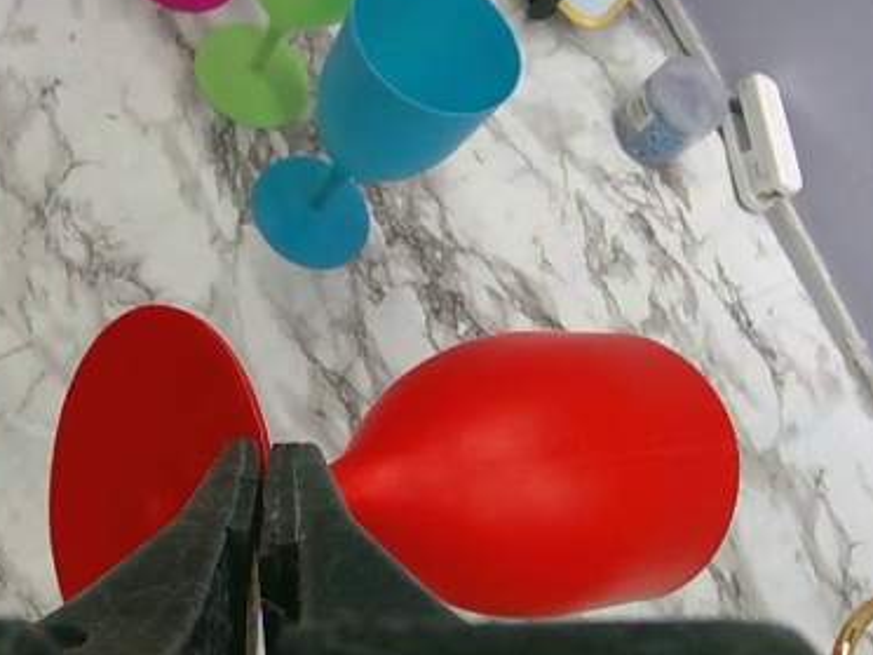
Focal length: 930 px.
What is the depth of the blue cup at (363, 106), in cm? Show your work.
True span ≈ 6.7 cm
Endpoints: (325, 69), (428, 168)
Span in pixels = √((428 - 325)² + (168 - 69)²) = 143 px
Depth = focal length · true span / span in pixels = 930 · 6.7 / 143 = 43.6 cm
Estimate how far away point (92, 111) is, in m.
0.525
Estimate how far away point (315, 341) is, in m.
0.527
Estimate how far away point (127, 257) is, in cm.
50.3
